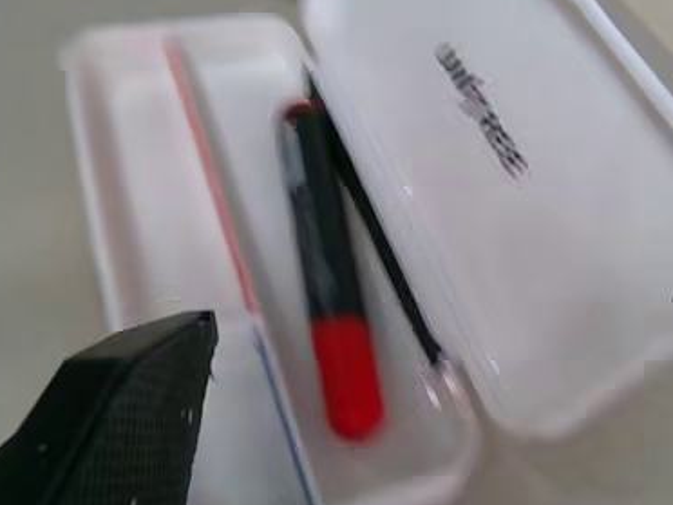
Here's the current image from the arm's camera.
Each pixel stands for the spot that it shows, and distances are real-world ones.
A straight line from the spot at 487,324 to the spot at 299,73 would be 14.1 cm long.
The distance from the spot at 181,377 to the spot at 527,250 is 11.7 cm.
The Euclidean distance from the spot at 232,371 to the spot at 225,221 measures 5.5 cm.
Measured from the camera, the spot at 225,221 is 24.9 cm away.
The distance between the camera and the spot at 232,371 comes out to 22.1 cm.
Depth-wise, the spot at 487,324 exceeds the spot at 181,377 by 10.2 cm.
